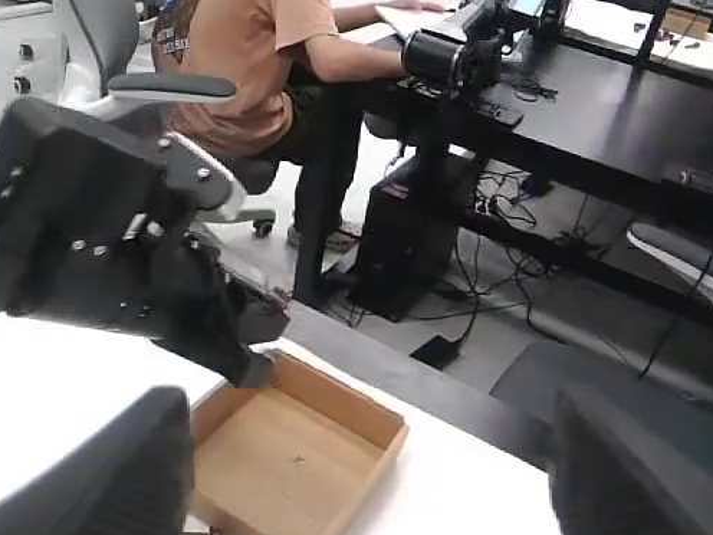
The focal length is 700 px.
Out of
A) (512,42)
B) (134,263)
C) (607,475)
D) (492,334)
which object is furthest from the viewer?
(492,334)

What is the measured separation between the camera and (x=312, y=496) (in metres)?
0.575

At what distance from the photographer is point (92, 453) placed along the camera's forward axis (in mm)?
93

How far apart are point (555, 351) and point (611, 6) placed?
5.485 ft

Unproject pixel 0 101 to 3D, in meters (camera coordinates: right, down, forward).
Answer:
(-1.291, -0.605, 2.601)

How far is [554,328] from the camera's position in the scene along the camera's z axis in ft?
6.678

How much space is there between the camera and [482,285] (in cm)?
215.4

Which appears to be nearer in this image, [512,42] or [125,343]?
[125,343]

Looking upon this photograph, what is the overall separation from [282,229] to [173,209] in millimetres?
1828

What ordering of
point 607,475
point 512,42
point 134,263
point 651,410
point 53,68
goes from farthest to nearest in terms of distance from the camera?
point 53,68
point 512,42
point 651,410
point 134,263
point 607,475

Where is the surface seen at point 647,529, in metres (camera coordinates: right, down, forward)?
(0.036, 0.032, 0.088)

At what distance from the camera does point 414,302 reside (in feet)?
6.595

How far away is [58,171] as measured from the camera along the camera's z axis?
0.326 meters

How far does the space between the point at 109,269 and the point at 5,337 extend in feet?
1.189

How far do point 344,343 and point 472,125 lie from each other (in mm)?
765

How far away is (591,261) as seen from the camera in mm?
2192

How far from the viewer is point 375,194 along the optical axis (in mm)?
1795

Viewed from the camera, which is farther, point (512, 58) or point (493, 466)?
point (512, 58)

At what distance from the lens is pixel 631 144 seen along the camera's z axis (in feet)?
4.600

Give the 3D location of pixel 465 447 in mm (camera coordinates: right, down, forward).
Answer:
(99, 164, 649)

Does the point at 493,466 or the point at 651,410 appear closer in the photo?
the point at 493,466

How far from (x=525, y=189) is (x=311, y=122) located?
128.5 cm

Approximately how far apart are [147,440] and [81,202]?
0.265 metres
